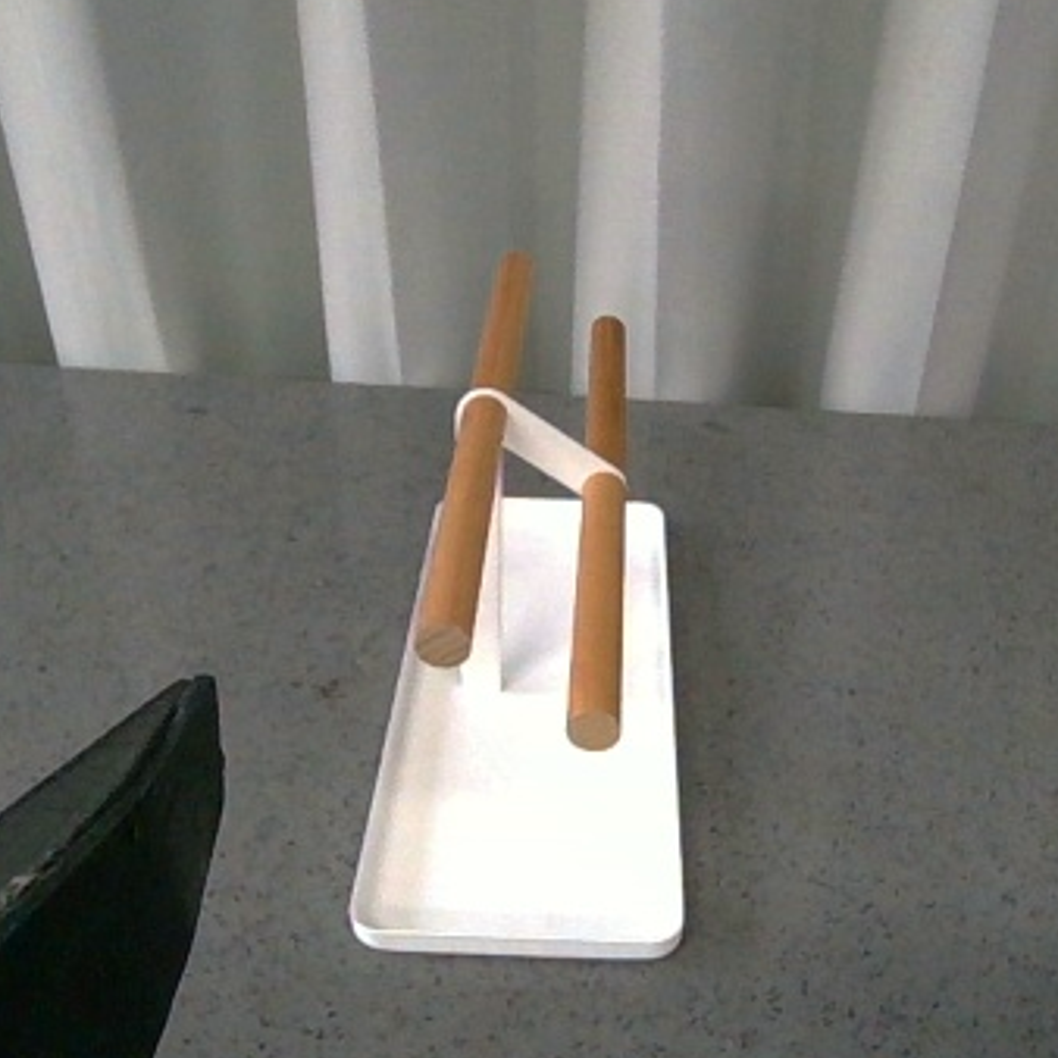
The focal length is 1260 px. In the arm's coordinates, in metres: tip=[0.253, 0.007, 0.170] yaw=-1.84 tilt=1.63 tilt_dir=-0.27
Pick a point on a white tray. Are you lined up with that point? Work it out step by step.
White tray: at (530, 843)
Spot straight below the gripper: below the picture
Offset right in the picture ≈ -0.026 m
Offset up in the picture ≈ 0.246 m
Picture right, in the arm's axes = (cos(yaw), sin(yaw)) = (cos(-1.84), sin(-1.84)) = (-0.266, -0.964)
Picture up, in the arm's axes = (-sin(yaw), cos(yaw)) = (0.964, -0.266)
Move = offset right × picture right + offset up × picture up = -0.026 × (-0.266, -0.964) + 0.246 × (0.964, -0.266) = (0.244, -0.040) m
Goal = tip + move = (0.253, 0.007) + (0.244, -0.040) = (0.497, -0.033) m
Distance to move = √(0.244² + (-0.040)²) = 0.247 m
Lined up (within 0.02 m)? 0.247 ≥ 0.02, so no
